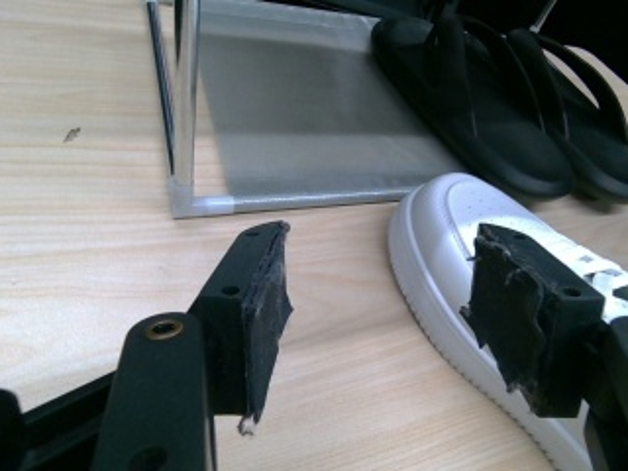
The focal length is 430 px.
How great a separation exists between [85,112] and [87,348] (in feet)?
0.553

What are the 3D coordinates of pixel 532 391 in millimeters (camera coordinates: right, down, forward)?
(41, 29, 76)

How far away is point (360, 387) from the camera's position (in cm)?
21.8

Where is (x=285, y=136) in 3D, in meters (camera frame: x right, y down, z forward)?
(-0.021, -0.074, 0.319)

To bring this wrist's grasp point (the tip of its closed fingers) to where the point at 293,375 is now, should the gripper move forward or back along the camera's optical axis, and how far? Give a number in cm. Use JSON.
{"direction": "forward", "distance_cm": 10.2}

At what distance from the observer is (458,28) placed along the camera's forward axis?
388 mm

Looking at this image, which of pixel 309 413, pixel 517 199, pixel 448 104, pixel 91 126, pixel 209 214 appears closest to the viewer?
pixel 309 413

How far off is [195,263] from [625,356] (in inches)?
8.45

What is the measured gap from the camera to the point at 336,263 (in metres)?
0.264

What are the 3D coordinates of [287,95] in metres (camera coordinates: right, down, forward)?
(-0.021, -0.115, 0.353)

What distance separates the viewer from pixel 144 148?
0.941 feet

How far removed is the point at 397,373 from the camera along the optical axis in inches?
8.94

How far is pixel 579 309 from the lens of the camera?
0.068 meters

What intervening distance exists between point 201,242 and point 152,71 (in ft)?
0.547

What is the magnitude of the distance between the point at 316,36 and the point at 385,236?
0.249 metres

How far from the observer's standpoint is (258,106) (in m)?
0.334

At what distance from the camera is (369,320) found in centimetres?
24.4

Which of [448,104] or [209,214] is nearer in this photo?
[209,214]

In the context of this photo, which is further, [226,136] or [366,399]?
[226,136]

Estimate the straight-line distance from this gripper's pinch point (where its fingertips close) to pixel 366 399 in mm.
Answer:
128

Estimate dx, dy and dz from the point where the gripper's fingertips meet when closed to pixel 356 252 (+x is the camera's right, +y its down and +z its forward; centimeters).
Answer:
(0.9, 0.3, 16.1)

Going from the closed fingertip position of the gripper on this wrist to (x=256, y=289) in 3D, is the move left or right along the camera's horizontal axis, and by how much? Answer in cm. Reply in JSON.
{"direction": "left", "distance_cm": 2.9}

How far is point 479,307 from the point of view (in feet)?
0.319

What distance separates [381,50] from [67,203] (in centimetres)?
30.9

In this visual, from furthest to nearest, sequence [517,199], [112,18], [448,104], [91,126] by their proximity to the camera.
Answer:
[112,18]
[448,104]
[517,199]
[91,126]

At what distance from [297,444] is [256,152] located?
0.190m
